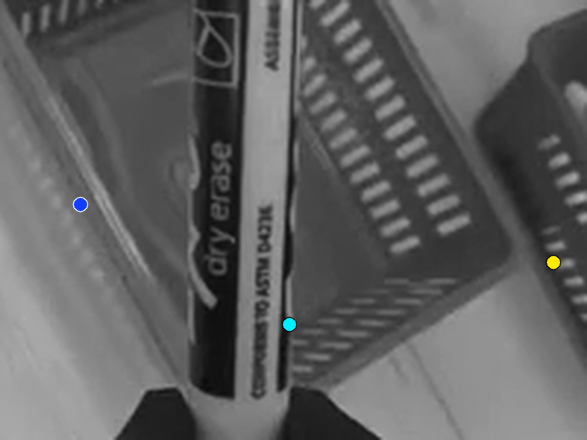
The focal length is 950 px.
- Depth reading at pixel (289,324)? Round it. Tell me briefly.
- Pixel (289,324) lies at roughly 4 inches from the camera.
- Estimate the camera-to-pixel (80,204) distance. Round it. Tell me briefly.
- The range from the camera to pixel (80,204) is 12 inches.
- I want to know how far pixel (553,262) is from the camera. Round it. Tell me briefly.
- The camera is separated from pixel (553,262) by 14 inches.
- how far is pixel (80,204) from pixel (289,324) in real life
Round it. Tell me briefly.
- Measured in 3D, the distance from pixel (289,324) to pixel (80,204) is 9 inches.
